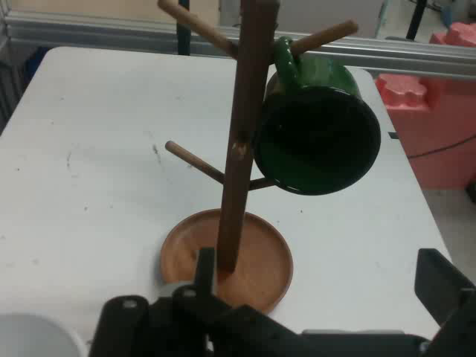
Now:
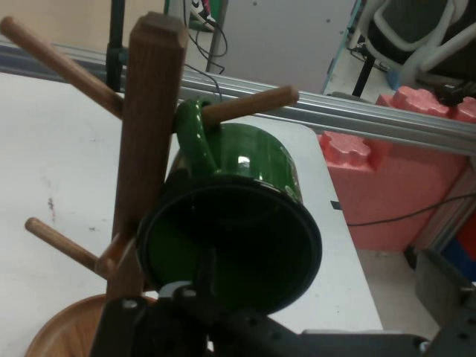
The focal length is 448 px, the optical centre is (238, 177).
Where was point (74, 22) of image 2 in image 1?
out of view
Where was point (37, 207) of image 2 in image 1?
[146, 152]
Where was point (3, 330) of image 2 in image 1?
[140, 238]
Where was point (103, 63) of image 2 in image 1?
[174, 32]
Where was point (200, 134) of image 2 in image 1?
[291, 62]
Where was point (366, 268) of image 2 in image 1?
[427, 205]
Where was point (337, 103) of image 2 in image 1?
[391, 45]
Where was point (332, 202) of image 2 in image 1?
[389, 133]
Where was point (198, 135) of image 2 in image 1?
[289, 63]
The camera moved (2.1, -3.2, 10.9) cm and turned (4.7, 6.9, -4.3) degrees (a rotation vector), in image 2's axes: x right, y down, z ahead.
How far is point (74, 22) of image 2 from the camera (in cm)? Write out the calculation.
In image 1: out of view, so can't triangulate
Depth: about 102.1 cm
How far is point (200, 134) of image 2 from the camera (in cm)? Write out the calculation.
In image 1: (291, 62)
Lens distortion: small
Corrected for the turn = (291, 62) rotated by (-4.7, -6.9, 4.3) degrees = (243, 103)
Parallax in x = 243 - 200 = 43 px
Pixels from centre = 243 - 238 = 5 px
Depth = (focal length * move right - pixels from centre * move ahead) / parallax = (448 * 2.1 - 5 * 10.9) / 43 = (940.8 - 54.5) / 43 = 886.3 / 43 = 20.6 cm
